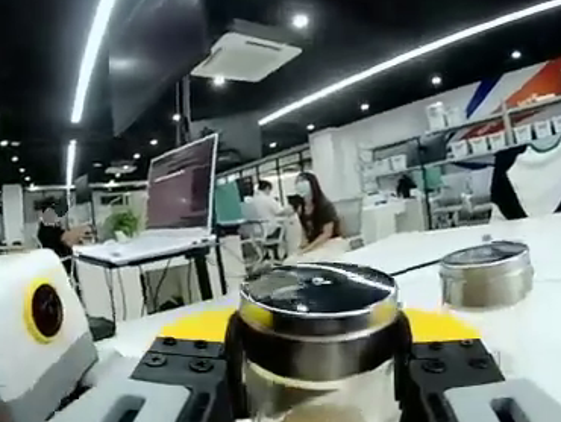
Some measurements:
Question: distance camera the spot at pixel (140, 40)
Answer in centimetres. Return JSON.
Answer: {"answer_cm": 77.1}

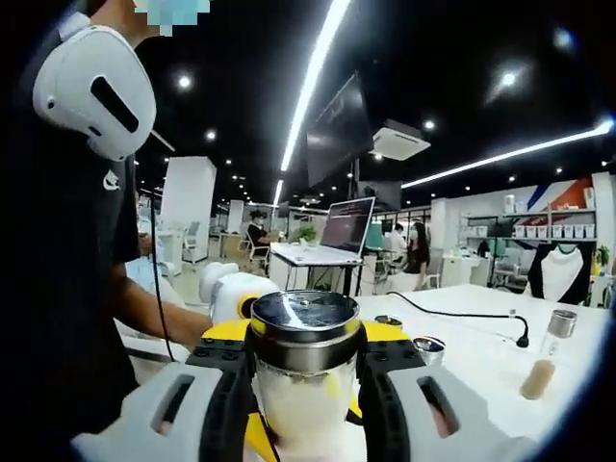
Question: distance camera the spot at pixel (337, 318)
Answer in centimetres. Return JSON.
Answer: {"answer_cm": 9.0}

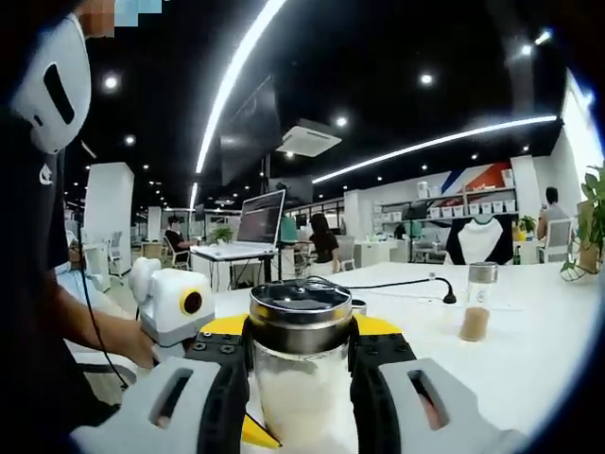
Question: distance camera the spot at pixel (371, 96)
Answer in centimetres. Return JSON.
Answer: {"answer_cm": 226.5}

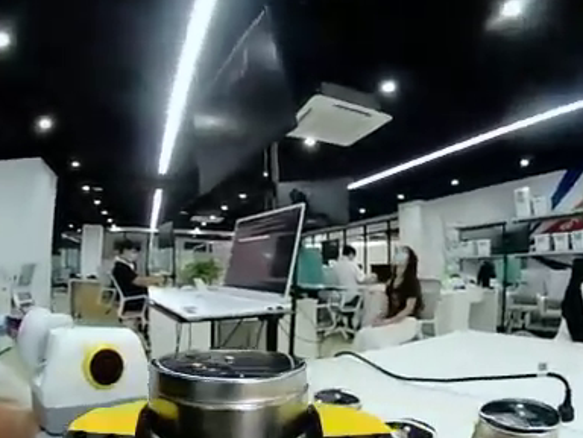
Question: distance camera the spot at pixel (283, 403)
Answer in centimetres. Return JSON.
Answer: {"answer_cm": 8.2}

